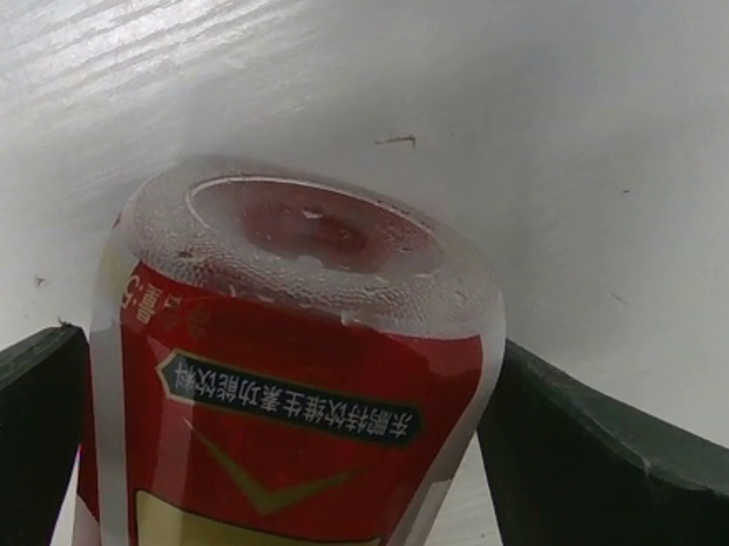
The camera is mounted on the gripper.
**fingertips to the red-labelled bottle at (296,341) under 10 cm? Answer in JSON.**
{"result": true}

